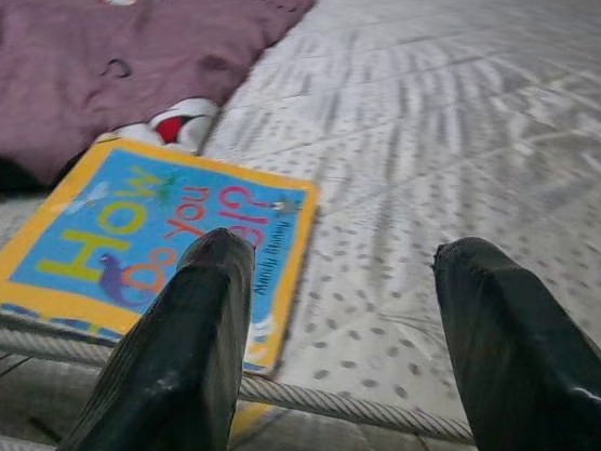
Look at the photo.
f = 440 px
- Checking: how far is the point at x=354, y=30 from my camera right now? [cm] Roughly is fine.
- 70 centimeters, roughly.
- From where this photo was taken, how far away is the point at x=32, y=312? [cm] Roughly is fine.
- About 25 centimeters from the camera.
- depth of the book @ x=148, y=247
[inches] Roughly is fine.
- Looks like 12 inches.
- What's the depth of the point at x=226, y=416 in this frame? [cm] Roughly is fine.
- About 8 centimeters.
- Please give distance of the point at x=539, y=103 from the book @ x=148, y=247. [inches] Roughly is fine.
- Best guess: 20 inches.
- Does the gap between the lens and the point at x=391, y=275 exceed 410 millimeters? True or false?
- false
